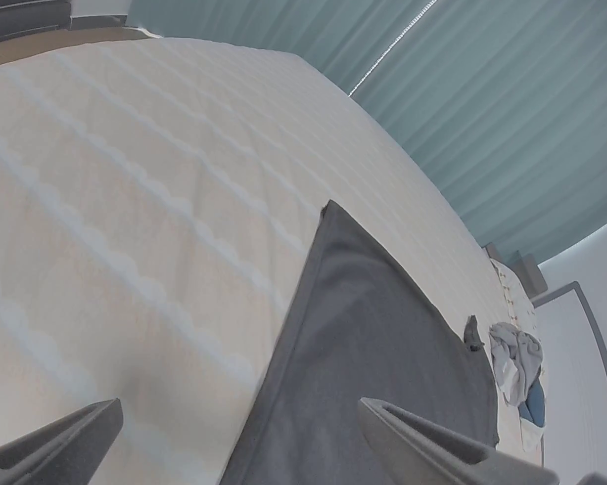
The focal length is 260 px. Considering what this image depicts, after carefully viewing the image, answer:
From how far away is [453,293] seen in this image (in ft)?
1.93

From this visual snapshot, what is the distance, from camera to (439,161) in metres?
1.51

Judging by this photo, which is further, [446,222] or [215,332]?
[446,222]

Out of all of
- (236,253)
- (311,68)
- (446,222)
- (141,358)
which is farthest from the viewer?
(311,68)

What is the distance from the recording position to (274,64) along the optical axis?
2.537 feet

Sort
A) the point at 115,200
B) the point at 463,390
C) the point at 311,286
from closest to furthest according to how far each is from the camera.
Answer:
the point at 115,200, the point at 311,286, the point at 463,390

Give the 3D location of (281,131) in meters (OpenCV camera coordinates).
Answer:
(-0.032, -0.196, 0.446)

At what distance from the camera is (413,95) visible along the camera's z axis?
1.36 m

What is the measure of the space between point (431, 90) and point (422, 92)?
0.164 ft

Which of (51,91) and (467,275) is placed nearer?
(51,91)

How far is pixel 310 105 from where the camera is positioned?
67.2 cm

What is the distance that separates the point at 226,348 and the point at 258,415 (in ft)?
0.18

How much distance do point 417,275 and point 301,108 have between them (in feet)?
1.49

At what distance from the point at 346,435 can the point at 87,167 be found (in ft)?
1.09

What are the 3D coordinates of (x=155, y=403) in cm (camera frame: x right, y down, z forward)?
(-8.7, 9.9, 11.9)

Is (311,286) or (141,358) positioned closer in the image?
(141,358)

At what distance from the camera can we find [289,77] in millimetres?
746

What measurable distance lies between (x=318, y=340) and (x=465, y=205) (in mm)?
1759

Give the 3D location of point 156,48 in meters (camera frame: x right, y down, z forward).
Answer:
(-0.251, -0.386, 0.380)

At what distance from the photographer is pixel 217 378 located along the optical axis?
0.511ft

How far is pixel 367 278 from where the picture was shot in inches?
13.41

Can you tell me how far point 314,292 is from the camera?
0.26m

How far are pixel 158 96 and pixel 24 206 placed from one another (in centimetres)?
24.6
